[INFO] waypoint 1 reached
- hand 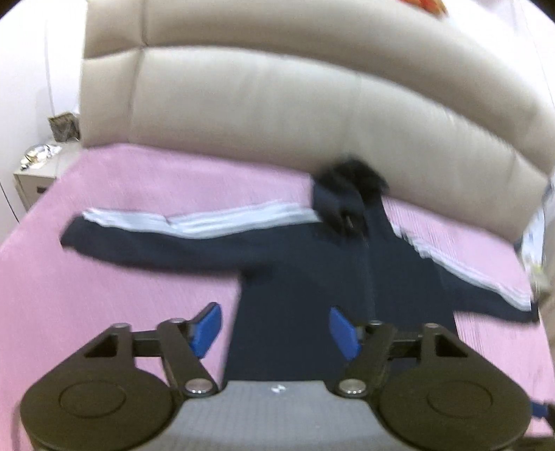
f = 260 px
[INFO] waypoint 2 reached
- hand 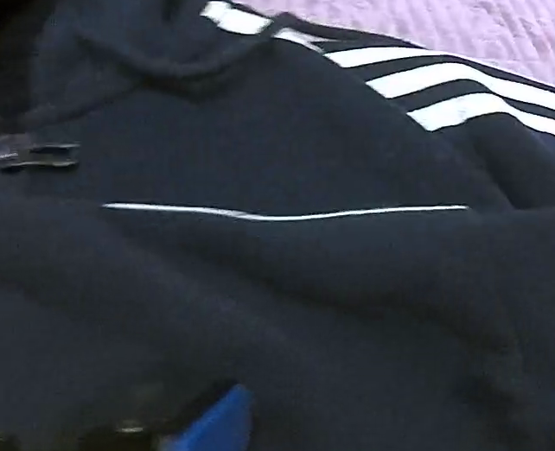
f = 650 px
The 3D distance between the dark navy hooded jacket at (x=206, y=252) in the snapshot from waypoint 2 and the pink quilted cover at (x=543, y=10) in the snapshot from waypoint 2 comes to 28.0 cm.
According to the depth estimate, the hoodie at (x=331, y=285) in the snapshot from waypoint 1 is 51.6 cm from the camera.
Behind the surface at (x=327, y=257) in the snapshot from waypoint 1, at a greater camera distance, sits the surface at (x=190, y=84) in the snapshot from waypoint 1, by 13.5 cm.
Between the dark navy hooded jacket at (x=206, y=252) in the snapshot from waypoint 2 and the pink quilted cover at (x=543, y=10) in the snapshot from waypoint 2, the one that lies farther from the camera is the pink quilted cover.
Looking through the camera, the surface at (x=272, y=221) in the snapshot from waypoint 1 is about 62.2 cm away.
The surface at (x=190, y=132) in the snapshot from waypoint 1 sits 79.8 cm from the camera.
